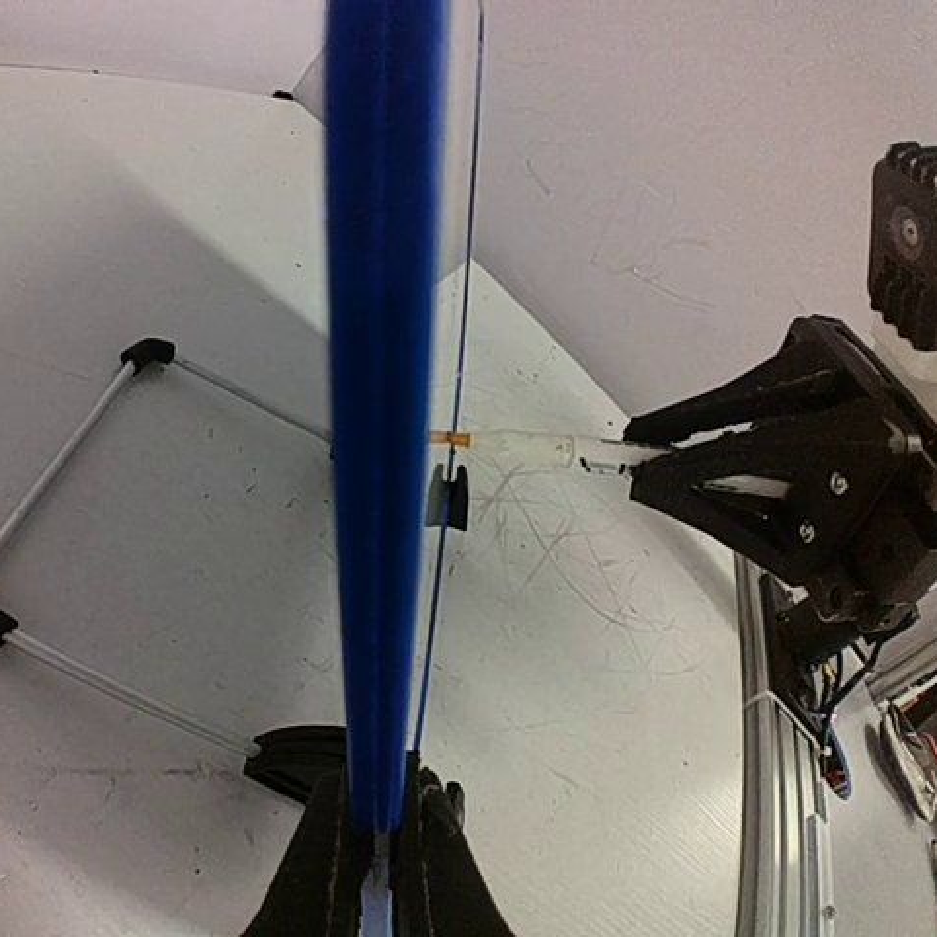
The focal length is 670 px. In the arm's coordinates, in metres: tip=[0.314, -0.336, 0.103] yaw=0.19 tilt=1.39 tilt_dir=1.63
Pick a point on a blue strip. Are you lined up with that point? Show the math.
Blue strip: pixel (385, 43)
Where the gripper would land if it went straight down: (161, 893)
Gap right in the image ≈ -0.056 m (measured in the arm's xy plane; from this camera angle, the point appears right of the landing spot)
Gap up in the image ≈ -0.007 m (measured in the arm's xy plane; from this camera angle, the point appears above the landing spot)
Image right, in the arm's axes = (cos(yaw), sin(yaw)) = (cos(0.19), sin(0.19)) = (0.982, 0.189)
Image up, in the arm's axes = (-sin(yaw), cos(yaw)) = (-0.189, 0.982)
Move = gap right * image right + gap up * image up = -0.056 * (0.982, 0.189) + (-0.007) * (-0.189, 0.982) = (-0.054, -0.017) m
New position = tip + move = (0.314, -0.336) + (-0.054, -0.017) = (0.260, -0.353) m
Distance to move = sqrt((-0.054)^2 + (-0.017)^2) = 0.057 m
Lined up (within 0.02 m)? 0.057 >= 0.02, so no
